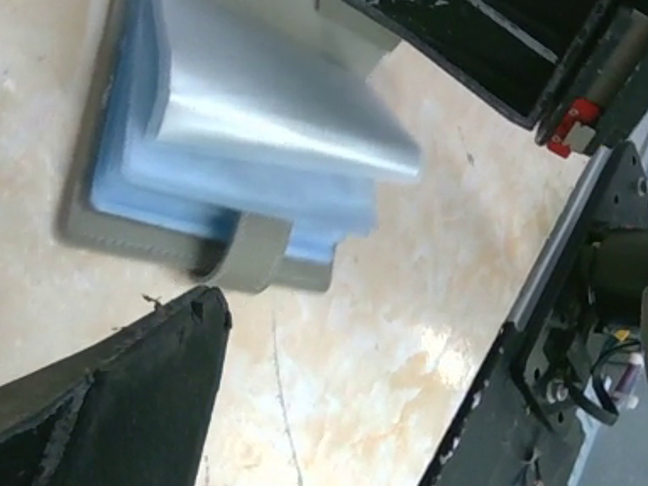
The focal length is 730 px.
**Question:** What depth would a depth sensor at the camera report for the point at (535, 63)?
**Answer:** approximately 21.6 cm

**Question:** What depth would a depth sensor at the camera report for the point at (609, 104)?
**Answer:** approximately 19.6 cm

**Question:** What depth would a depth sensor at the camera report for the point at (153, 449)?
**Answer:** approximately 11.6 cm

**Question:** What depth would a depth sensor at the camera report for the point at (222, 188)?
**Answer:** approximately 21.9 cm

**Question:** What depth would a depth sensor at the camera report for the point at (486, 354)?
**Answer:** approximately 36.9 cm

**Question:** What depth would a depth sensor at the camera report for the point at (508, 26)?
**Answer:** approximately 21.5 cm

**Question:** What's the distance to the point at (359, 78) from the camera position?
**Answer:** approximately 26.7 cm

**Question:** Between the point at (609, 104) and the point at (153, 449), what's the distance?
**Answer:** approximately 15.0 cm

